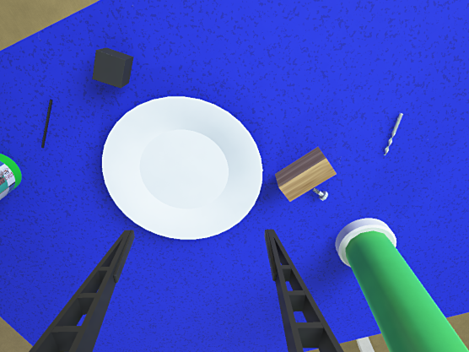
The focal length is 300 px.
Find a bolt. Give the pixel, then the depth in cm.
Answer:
[320,194], 44.7 cm

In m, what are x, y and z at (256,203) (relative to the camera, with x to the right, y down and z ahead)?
(0.034, 0.041, 0.464)

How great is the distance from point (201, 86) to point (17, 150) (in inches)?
10.93

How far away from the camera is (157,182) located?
0.44 m

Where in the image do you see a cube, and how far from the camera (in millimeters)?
(112, 68), 339 millimeters

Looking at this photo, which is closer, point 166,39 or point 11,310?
point 166,39

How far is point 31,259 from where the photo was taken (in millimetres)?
511

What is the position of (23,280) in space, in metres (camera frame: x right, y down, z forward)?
(-0.376, 0.186, 0.533)

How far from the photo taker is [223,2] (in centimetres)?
33.9

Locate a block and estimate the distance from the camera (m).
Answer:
[303, 173], 0.398 m

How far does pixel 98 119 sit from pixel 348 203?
382 millimetres

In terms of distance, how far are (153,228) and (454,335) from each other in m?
0.39

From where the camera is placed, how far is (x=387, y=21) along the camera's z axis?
1.152ft

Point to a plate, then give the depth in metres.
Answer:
(182,168), 0.431 metres

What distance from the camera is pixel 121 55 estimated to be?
1.146ft

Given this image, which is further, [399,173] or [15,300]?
[15,300]

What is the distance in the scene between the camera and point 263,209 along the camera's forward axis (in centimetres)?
46.9

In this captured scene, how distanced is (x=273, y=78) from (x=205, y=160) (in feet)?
0.46

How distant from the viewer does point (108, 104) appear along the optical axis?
15.39 inches

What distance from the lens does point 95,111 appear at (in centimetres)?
39.4
